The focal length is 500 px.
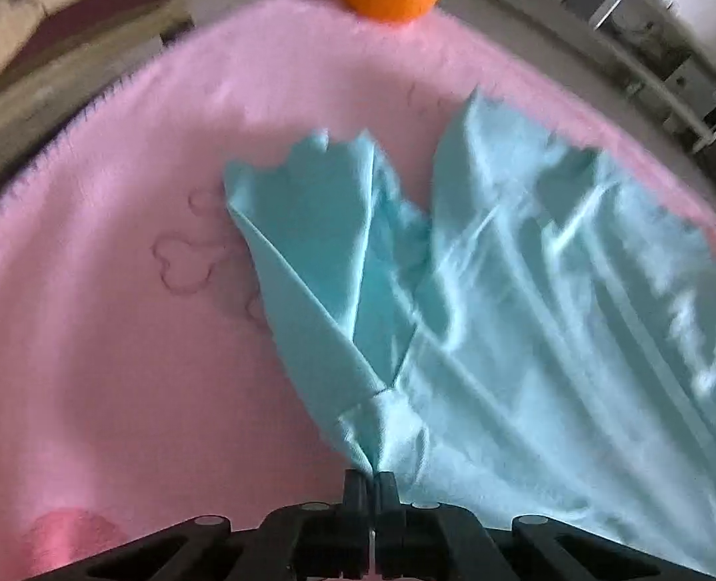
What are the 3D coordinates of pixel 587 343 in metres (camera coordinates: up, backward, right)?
(-0.027, -0.257, 0.129)

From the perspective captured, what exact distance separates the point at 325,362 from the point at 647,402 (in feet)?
0.719

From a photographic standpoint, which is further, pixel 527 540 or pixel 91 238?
pixel 91 238

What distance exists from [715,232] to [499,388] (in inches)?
18.78

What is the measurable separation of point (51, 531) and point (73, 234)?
0.121m

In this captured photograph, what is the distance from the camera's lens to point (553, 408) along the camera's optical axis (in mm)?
231

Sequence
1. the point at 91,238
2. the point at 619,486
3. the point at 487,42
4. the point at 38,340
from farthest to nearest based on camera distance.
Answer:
1. the point at 487,42
2. the point at 619,486
3. the point at 91,238
4. the point at 38,340

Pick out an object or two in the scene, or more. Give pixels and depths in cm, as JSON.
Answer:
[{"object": "pink fleece blanket", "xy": [72, 310], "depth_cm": 17.1}, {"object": "thin light-blue cloth garment", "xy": [541, 324], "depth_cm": 24.4}]

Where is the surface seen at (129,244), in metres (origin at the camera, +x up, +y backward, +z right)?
(0.022, -0.197, -0.098)

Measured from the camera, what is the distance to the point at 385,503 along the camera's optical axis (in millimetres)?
106

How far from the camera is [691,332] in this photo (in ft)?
1.034

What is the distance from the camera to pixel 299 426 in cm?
18.4

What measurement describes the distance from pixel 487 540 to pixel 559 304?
202 millimetres

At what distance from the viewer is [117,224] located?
199mm

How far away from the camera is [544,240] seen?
275 millimetres

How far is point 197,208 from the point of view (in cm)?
22.0

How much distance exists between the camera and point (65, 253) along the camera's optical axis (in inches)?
7.16

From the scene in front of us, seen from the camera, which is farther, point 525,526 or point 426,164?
point 426,164
